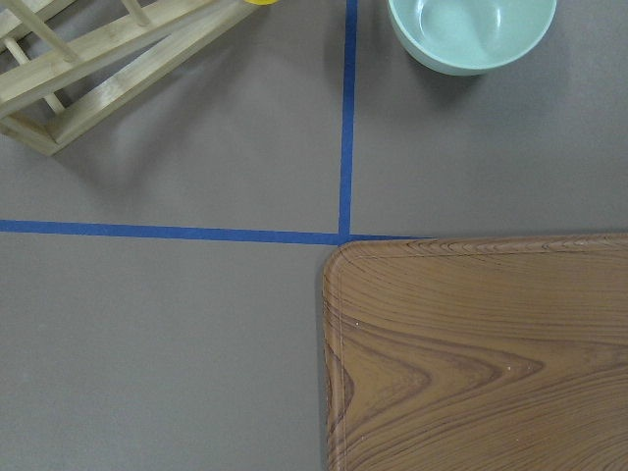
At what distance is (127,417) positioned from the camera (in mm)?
373

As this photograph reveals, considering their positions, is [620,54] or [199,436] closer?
[199,436]

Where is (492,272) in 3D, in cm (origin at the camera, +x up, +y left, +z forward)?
(-2.8, -14.7, 37.8)

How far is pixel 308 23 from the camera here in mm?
399

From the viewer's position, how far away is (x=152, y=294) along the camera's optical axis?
38.0 cm

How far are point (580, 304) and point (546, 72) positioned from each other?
0.205 metres

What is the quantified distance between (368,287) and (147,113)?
0.238 m

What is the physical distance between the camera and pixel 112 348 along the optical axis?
0.377 metres

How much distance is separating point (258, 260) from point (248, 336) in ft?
0.208

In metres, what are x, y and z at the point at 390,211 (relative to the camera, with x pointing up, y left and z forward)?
(0.023, -0.065, 0.391)

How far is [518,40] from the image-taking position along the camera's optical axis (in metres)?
0.364

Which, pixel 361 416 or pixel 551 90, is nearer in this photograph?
pixel 361 416

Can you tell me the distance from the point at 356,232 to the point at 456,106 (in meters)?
0.141

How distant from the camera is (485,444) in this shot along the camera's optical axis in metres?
0.369

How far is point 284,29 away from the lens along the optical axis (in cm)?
39.8

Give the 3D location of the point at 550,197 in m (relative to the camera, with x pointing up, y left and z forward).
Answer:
(0.035, -0.205, 0.396)

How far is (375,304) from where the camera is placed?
0.373 meters

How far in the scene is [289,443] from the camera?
37.6cm

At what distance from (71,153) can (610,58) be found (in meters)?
0.480

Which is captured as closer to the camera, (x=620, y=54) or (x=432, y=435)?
(x=432, y=435)

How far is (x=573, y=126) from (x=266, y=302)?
30.9cm
